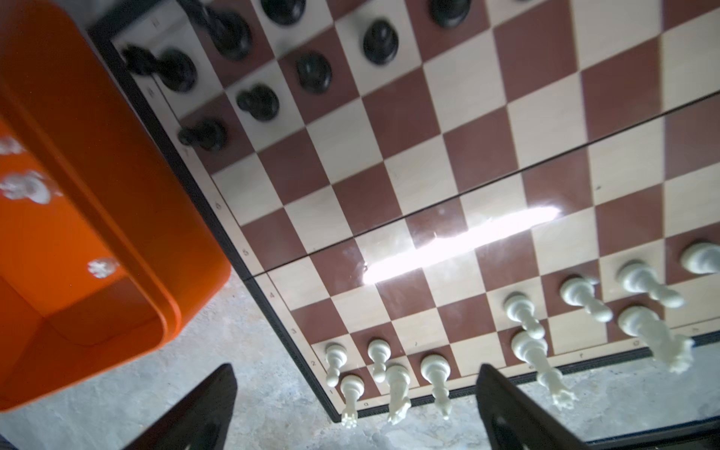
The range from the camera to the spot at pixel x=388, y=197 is 14 centimetres.
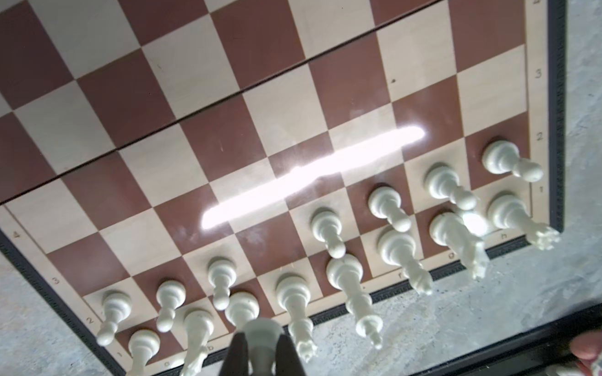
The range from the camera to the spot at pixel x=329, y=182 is 16 centimetres.
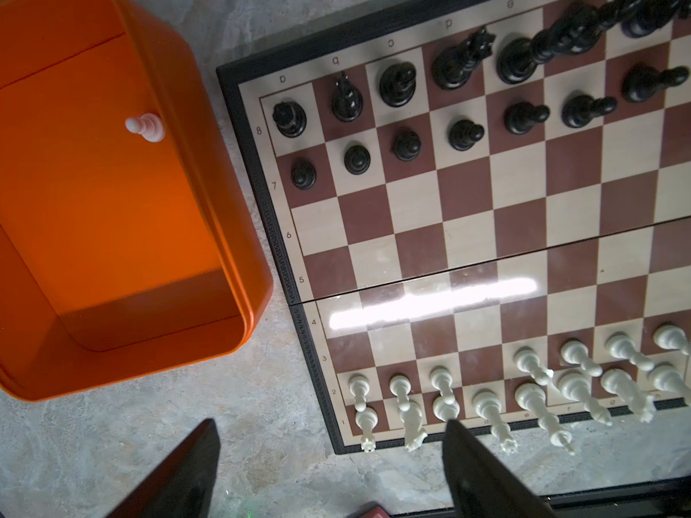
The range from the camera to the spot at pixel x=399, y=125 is 17 centimetres.
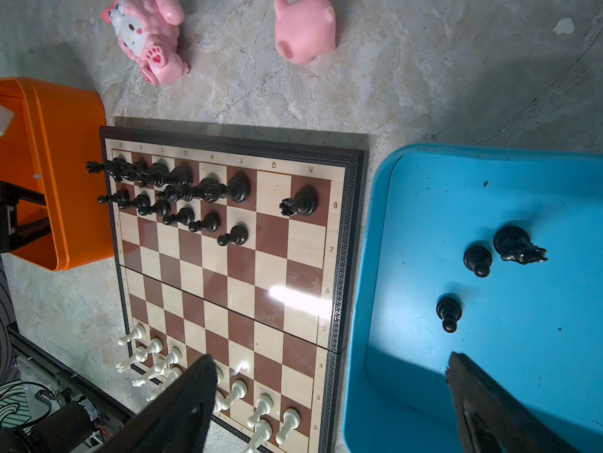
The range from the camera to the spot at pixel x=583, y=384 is 13 centimetres.
